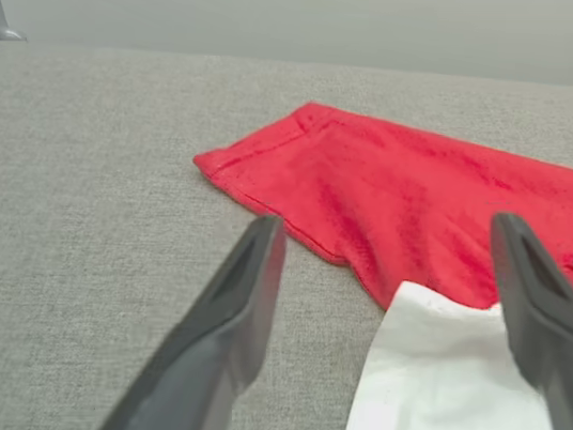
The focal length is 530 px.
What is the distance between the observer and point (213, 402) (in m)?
0.074

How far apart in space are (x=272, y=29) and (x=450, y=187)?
45.4cm

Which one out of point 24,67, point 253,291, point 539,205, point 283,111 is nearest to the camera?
point 253,291

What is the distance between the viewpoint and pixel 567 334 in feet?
0.234

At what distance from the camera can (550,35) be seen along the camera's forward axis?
0.618m

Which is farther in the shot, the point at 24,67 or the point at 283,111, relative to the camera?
the point at 24,67

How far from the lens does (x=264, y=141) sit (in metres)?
0.314

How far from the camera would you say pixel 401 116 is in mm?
368

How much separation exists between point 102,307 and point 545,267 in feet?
0.654

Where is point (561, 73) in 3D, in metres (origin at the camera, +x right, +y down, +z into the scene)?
(0.369, -0.192, 0.650)

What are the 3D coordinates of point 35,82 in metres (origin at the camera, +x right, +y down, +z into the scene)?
(-0.170, -0.091, 0.381)

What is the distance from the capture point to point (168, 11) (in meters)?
0.668

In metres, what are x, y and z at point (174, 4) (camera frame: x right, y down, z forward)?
(-0.136, -0.260, 0.661)

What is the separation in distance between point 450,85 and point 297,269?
0.255 metres

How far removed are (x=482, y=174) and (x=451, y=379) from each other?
133mm

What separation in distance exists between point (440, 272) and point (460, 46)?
50.8 cm

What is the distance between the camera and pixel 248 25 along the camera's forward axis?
0.665 meters

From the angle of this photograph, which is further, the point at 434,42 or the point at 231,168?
the point at 434,42

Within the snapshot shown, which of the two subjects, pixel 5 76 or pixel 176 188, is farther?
pixel 5 76

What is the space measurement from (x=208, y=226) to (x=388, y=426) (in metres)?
0.132

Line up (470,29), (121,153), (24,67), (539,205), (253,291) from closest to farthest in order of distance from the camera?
(253,291), (539,205), (121,153), (24,67), (470,29)

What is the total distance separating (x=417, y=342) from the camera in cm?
21.2

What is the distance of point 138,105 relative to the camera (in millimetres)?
360
